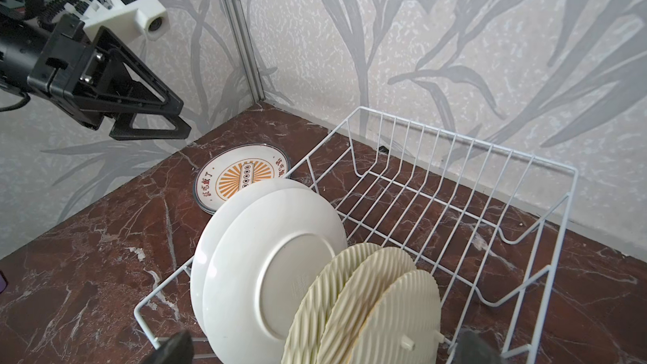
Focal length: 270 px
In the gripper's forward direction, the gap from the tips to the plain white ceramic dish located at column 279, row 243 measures 0.16 meters.
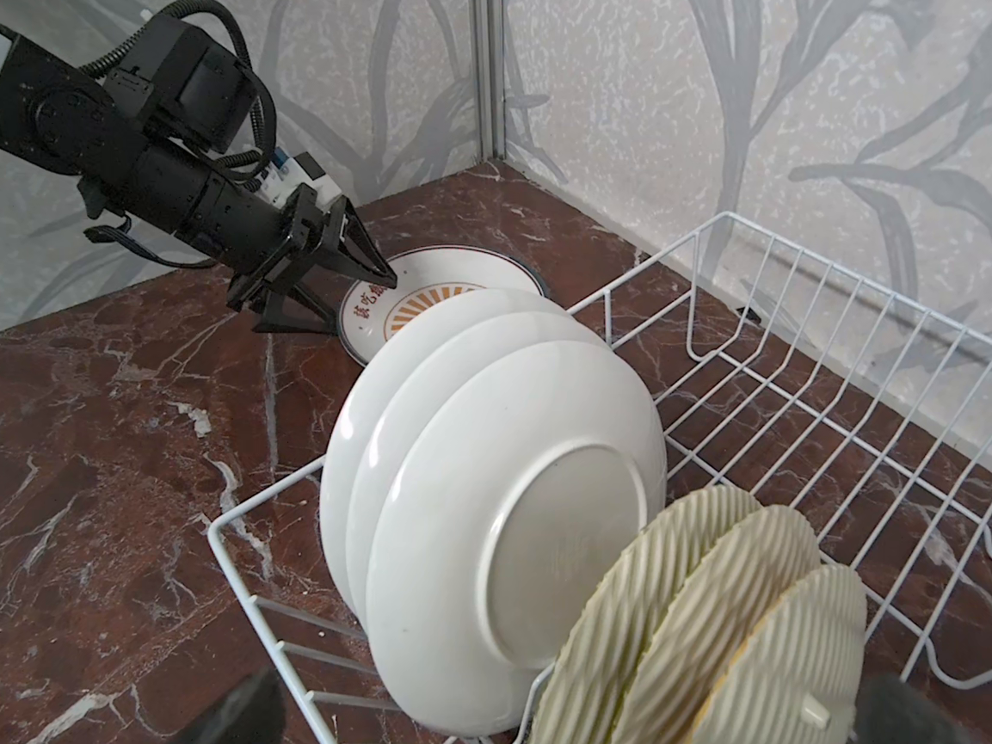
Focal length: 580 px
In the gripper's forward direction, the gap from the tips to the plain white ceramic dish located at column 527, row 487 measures 0.15 meters.
